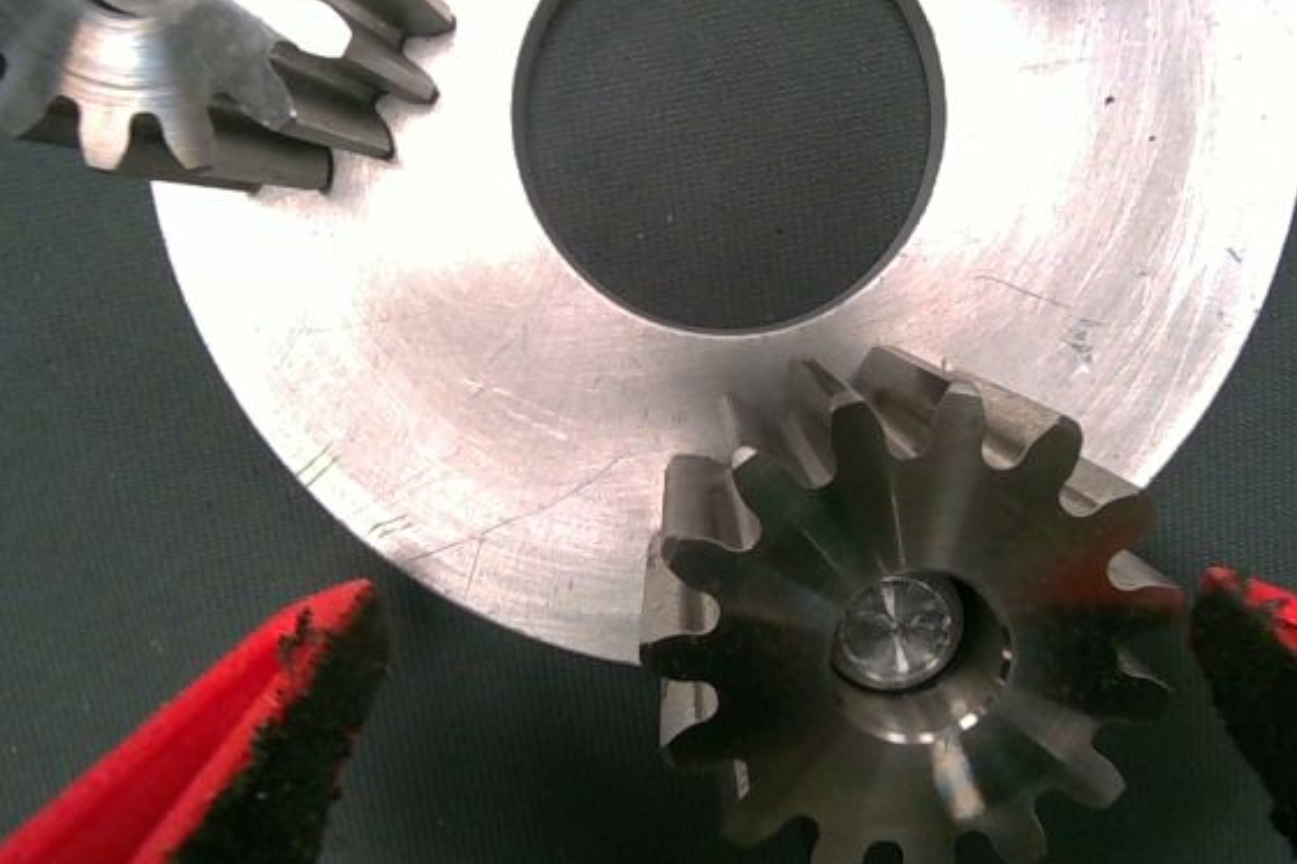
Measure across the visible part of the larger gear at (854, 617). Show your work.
True span ≈ 5.0 cm
Endpoints: (650, 576), (1152, 677)
Span in the image = √((1152 - 650)² + (677 - 576)²) = 512 px
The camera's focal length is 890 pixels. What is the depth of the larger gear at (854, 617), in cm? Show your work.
Distance from the camera = focal length · true span / span in the image = 890 · 5.0 / 512 = 8.7 cm
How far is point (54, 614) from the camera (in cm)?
11.7
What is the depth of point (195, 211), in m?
0.105
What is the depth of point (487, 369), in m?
0.109
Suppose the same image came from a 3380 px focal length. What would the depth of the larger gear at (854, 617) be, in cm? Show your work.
Distance from the camera = focal length · true span / span in the image = 3380 · 5.0 / 512 = 33.0 cm
